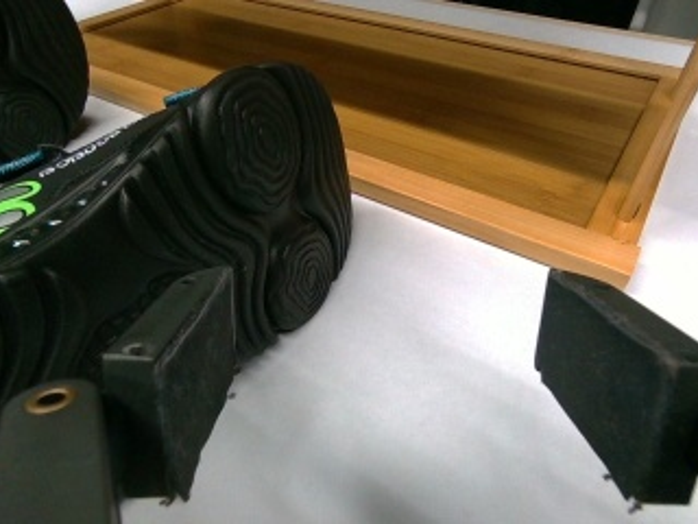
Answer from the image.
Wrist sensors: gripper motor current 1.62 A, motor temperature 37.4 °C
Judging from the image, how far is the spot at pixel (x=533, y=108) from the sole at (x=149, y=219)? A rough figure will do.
~0.25 m
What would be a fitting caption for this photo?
Gripper approaching black shoes beside a wooden tray
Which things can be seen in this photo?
A pair of black shoes, a wooden tray-like object, a white surface and the dark jaws of a gripper are in view.
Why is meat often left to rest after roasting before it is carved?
Resting helps the meat hold on to its juices when it is cut.
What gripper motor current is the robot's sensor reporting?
The gripper motor current is 1.62 A.
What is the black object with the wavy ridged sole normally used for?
Wearing on a foot
